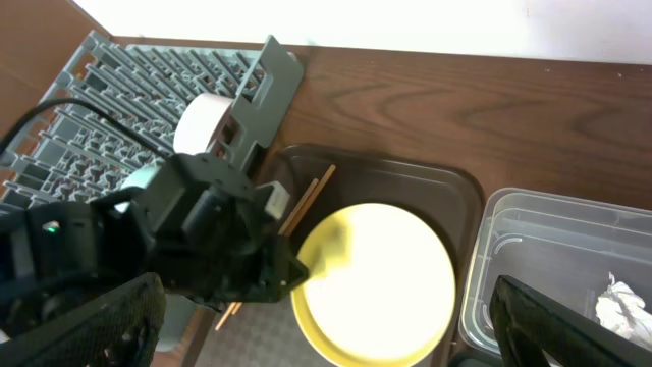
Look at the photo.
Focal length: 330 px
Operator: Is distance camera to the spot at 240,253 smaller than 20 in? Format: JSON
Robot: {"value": true}
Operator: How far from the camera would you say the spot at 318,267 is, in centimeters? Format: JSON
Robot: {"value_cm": 41.6}
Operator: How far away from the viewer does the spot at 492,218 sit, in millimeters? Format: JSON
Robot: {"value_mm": 279}
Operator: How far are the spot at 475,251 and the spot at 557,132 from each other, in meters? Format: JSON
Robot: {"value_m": 0.179}
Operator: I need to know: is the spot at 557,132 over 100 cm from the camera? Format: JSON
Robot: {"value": false}
